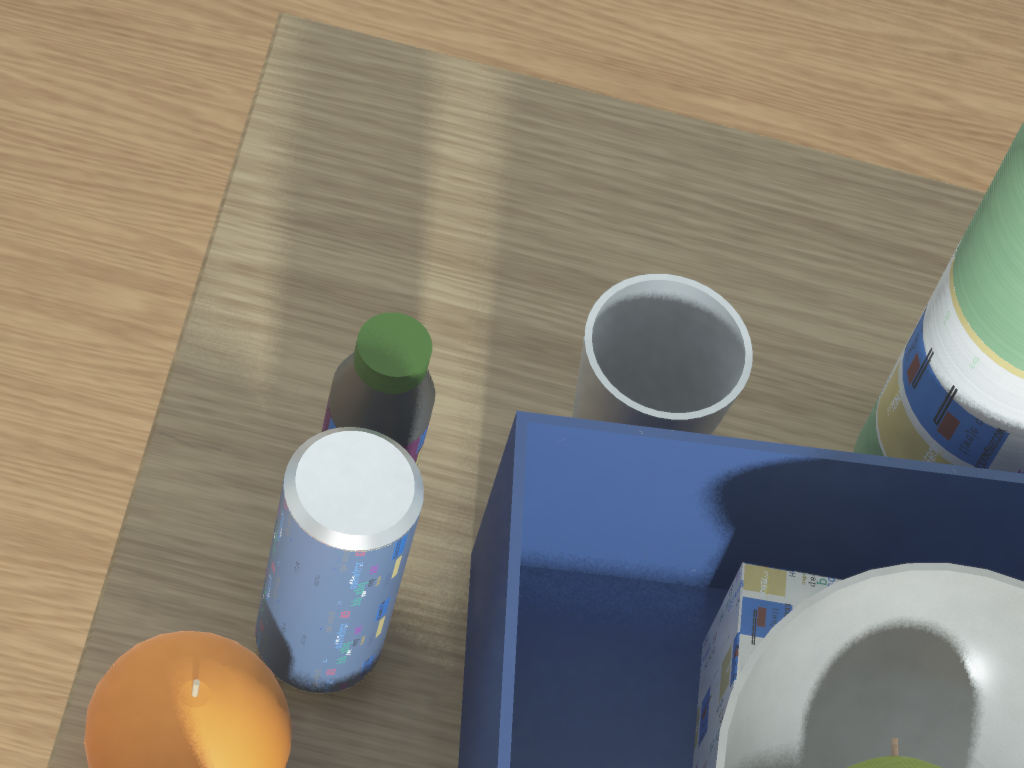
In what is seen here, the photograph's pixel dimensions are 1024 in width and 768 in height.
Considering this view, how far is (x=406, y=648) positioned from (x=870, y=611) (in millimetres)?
209

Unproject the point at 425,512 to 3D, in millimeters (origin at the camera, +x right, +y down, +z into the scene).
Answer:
(-37, 55, 1226)

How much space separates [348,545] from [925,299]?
1.241ft

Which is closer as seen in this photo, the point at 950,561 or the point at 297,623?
the point at 297,623

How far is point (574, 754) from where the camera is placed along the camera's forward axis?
3.854ft

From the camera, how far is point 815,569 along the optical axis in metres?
1.21

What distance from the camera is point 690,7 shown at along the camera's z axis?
2.42 metres

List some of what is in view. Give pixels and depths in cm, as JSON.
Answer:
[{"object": "can", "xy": [337, 558], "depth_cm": 107.0}]

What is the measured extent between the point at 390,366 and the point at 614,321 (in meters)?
0.12

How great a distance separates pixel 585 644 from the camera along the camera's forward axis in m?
1.20

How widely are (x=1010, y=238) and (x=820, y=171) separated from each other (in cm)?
27.9

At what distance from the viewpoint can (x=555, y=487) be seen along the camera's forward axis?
1159 millimetres

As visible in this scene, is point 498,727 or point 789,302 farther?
point 789,302

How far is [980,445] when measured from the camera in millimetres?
1172

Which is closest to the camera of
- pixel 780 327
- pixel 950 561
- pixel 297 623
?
pixel 297 623

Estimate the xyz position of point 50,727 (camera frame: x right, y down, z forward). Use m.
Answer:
(-0.320, 0.238, 1.987)

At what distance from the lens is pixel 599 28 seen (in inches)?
94.04

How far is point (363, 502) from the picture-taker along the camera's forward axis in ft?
3.51
